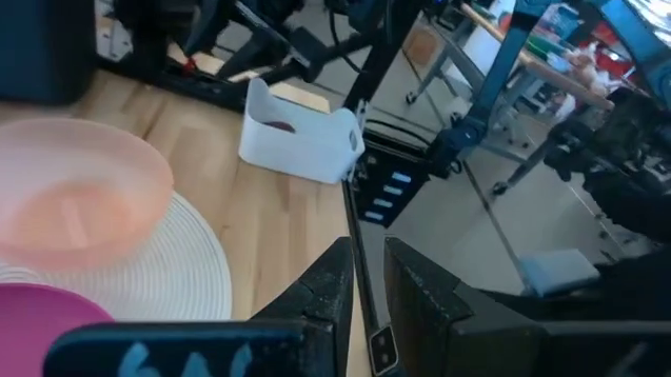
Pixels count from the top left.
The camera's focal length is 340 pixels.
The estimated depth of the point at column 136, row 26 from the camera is 50.8cm.
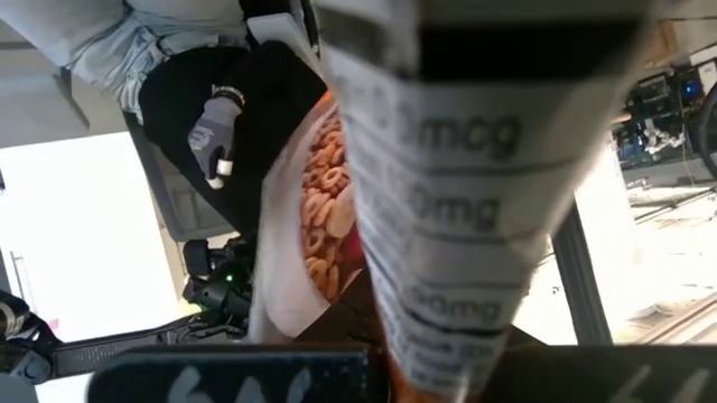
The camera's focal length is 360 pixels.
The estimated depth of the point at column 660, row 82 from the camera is 371.8cm.
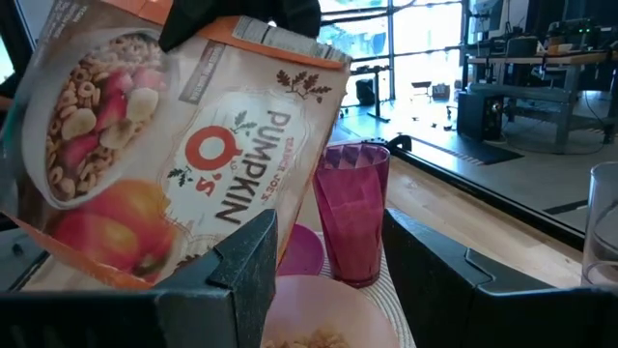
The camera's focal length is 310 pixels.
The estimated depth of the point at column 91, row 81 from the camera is 25.4cm.
